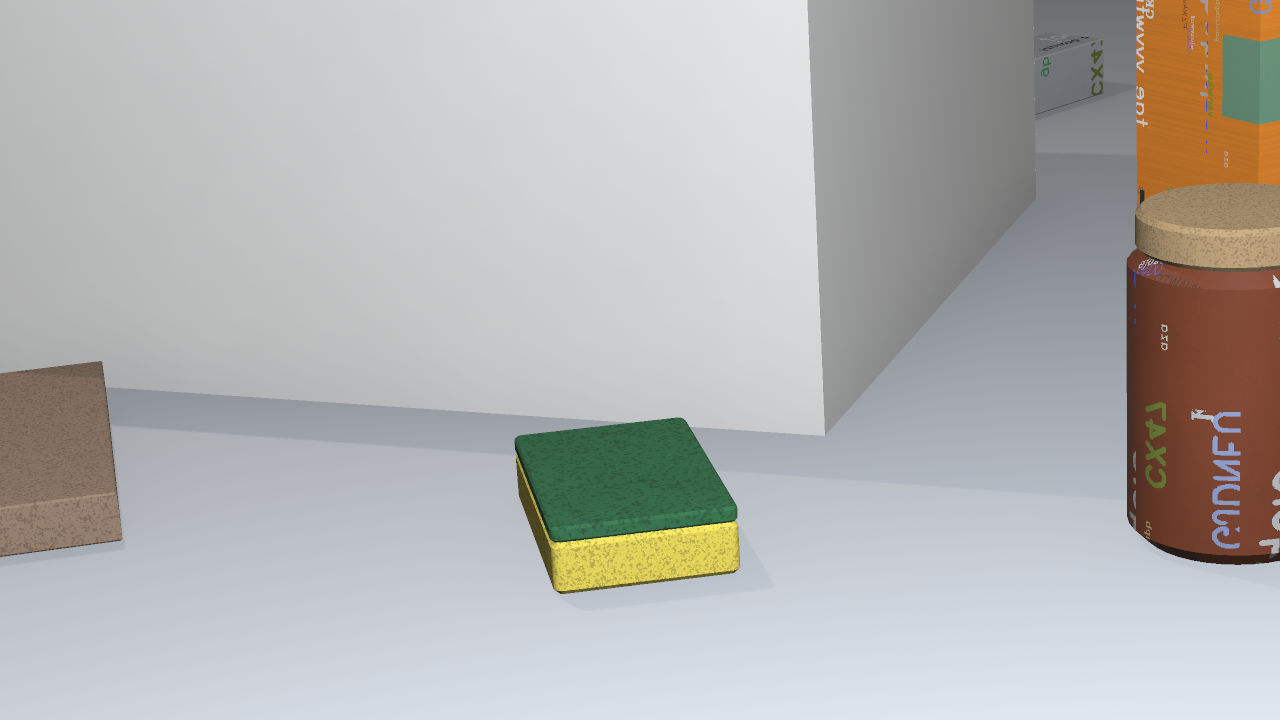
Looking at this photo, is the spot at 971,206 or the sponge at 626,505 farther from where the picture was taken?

spot at 971,206

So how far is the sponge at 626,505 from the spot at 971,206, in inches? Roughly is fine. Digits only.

16

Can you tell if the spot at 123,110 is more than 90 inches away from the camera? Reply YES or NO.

NO

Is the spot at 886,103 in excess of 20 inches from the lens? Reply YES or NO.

YES

